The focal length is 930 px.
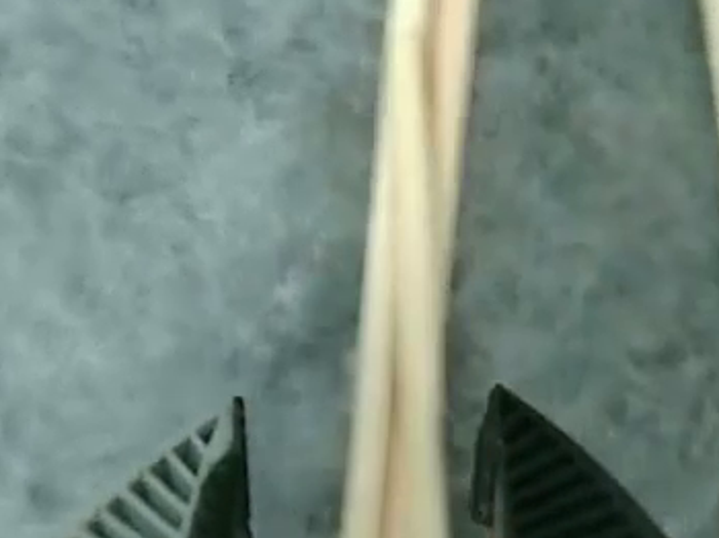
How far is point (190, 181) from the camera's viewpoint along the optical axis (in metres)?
0.128

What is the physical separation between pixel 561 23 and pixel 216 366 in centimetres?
7.0

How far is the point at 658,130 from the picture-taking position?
5.46 inches

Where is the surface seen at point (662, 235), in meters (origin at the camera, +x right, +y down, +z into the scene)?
(0.045, -0.005, 0.140)

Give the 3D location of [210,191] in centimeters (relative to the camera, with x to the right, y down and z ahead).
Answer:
(-2.1, -1.1, 12.9)

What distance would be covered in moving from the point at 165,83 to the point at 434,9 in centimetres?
3.9

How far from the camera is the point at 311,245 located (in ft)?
0.432

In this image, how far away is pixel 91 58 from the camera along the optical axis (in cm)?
12.5

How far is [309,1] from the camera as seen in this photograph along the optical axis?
0.426 ft

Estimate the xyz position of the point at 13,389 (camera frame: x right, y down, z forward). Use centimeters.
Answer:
(-4.7, 1.6, 12.6)

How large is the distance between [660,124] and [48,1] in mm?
88

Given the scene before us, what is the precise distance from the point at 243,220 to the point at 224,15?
28 millimetres

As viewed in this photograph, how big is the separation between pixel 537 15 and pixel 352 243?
0.138 ft

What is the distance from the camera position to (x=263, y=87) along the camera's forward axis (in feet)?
0.424

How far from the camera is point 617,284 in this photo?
0.139 metres

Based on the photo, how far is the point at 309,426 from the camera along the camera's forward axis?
133 millimetres

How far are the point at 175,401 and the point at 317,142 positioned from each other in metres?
0.041

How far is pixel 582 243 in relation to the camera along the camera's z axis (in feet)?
0.452
